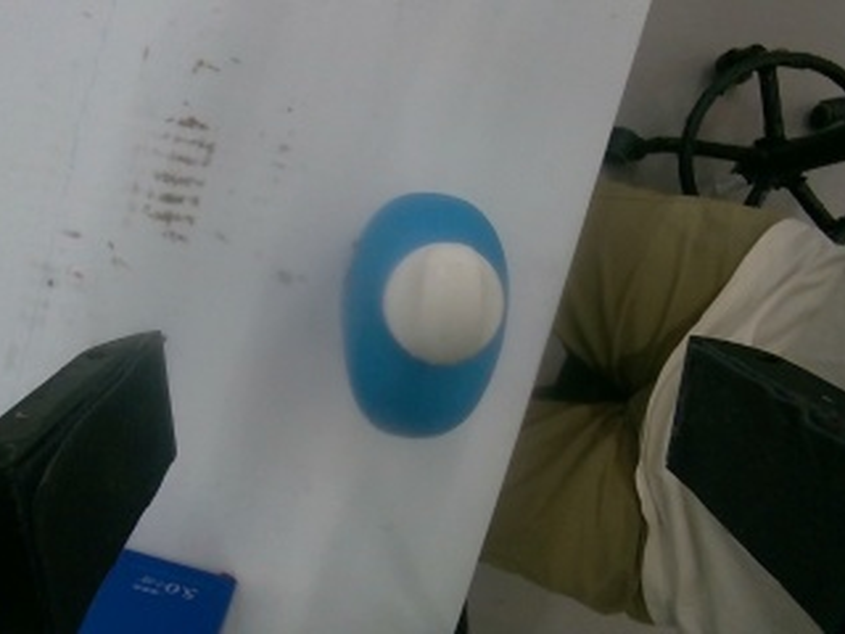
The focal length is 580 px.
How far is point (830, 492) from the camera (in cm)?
6.6
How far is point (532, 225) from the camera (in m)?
0.345
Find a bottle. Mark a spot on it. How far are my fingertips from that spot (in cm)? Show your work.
Where the fingertips would meet: pixel (411, 355), depth: about 11.4 cm
Bottle: pixel (426, 315), depth: about 14.9 cm
Ahead = object depth - fingertip depth = 14.9 - 11.4 = 3.5 cm
Right of the fingertips: about 0.7 cm
Down from the fingertips: about -0.8 cm
Total distance = sqrt(ahead^2 + right^2 + down^2) = sqrt(3.5^2 + 0.7^2 + (-0.8)^2) = 3.7 cm
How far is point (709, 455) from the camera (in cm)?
8.7
